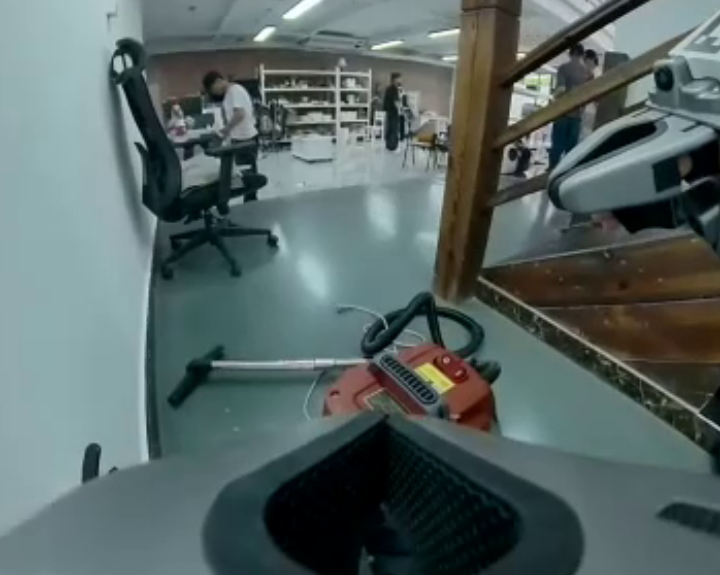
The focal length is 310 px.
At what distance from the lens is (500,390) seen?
0.941 m

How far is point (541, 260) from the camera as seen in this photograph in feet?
3.379

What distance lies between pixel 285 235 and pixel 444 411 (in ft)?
5.695

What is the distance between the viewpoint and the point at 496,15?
2.317ft

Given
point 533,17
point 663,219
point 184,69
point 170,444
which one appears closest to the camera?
point 663,219

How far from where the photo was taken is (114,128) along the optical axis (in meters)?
1.052

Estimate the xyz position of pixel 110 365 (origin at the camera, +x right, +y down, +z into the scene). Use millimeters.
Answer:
(-598, 195, 634)

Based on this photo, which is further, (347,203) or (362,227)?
(347,203)

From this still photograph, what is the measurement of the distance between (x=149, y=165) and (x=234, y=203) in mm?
1423

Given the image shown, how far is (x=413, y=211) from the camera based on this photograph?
2386 millimetres

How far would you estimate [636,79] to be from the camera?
507 mm

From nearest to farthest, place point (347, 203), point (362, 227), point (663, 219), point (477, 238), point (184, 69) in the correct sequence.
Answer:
point (663, 219), point (477, 238), point (362, 227), point (347, 203), point (184, 69)

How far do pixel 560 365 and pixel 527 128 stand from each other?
2.785 ft

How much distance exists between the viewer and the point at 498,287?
125.6 centimetres

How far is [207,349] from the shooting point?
1.084 meters

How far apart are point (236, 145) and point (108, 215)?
62.6cm

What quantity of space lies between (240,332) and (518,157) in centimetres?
390.9

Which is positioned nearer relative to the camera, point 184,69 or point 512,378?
point 512,378

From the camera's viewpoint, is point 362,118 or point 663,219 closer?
point 663,219

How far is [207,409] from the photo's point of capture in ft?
2.844

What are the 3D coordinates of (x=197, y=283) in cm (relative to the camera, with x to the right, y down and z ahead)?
(-81.0, -1.3, 145.9)

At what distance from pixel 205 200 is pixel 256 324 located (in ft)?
2.096

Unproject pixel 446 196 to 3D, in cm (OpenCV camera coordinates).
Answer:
(33.9, -35.7, 115.4)
